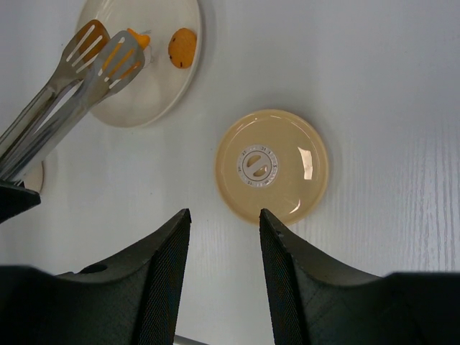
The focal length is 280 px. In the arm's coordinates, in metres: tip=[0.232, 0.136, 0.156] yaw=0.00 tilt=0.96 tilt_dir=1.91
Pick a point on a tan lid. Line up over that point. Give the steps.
Tan lid: at (272, 167)
Where the gripper would land: (285, 197)
Gap right in the image ≈ -0.013 m
Gap up in the image ≈ 0.030 m
Image right, in the arm's axes = (cos(yaw), sin(yaw)) = (cos(0.00), sin(0.00)) = (1.000, 0.000)
Image up, in the arm's axes = (-sin(yaw), cos(yaw)) = (0.000, 1.000)
Move = gap right × image right + gap up × image up = -0.013 × (1.000, 0.000) + 0.030 × (0.000, 1.000) = (-0.013, 0.030) m
Target = tip + move = (0.232, 0.136) + (-0.013, 0.030) = (0.219, 0.166) m
Length of the move = √((-0.013)² + 0.030²) = 0.033 m
Lined up to begin with (within 0.02 m)? 0.033 ≥ 0.02, so no
